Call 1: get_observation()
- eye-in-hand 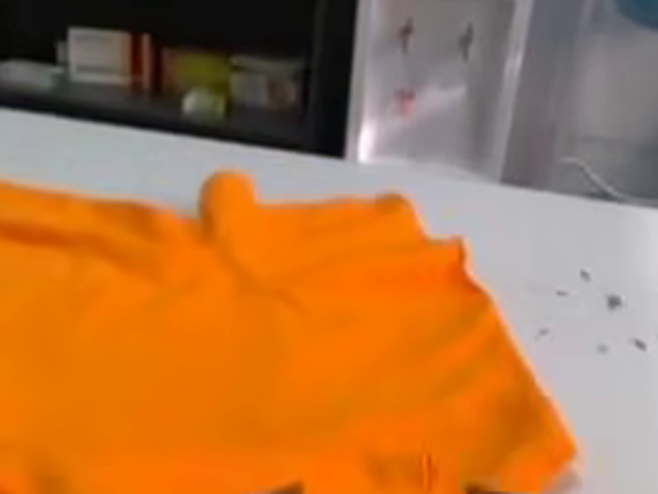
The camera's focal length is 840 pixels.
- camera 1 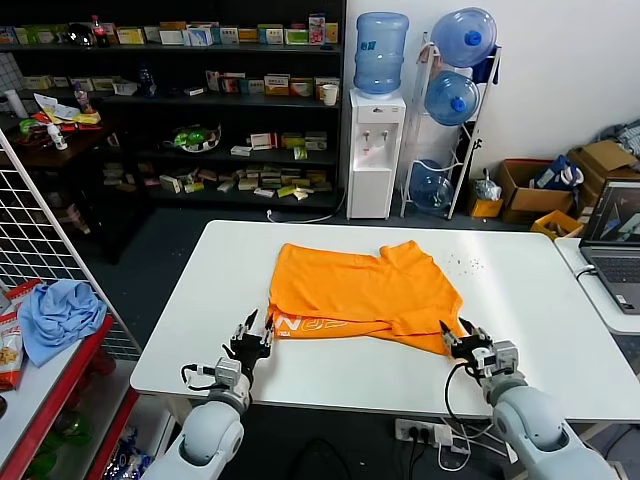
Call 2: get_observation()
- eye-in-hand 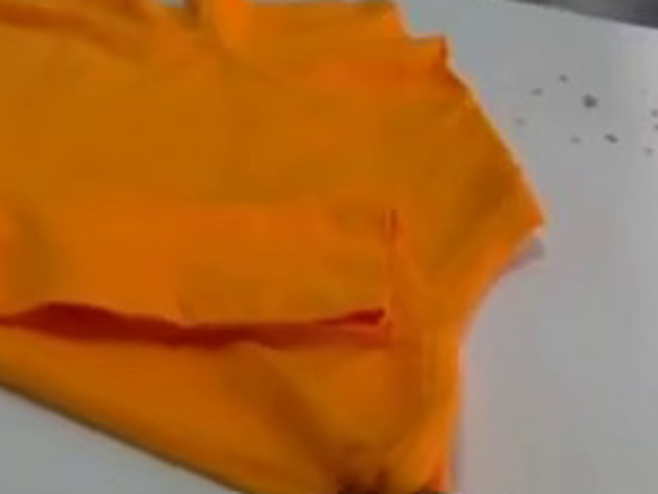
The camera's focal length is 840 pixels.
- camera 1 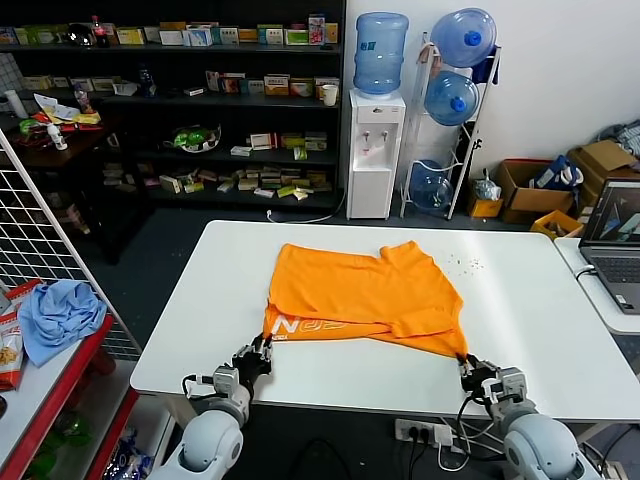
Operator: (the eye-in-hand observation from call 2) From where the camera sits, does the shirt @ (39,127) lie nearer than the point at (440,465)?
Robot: No
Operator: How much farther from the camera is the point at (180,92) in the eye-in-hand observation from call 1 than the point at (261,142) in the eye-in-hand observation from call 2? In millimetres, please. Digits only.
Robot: 1448
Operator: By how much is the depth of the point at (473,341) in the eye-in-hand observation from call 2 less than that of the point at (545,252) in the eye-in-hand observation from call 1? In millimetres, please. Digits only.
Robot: 211
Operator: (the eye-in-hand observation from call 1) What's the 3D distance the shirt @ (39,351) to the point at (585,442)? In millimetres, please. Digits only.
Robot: 244
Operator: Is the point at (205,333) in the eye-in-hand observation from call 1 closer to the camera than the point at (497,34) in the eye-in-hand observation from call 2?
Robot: Yes
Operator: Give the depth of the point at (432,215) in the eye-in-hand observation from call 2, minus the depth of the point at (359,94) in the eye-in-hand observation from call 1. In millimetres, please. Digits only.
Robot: -1162
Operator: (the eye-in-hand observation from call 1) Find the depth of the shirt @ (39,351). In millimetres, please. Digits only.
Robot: 376
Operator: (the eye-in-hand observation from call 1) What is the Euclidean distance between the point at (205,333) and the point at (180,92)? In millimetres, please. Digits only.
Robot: 1515
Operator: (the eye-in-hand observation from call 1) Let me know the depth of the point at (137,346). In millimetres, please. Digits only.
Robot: 383
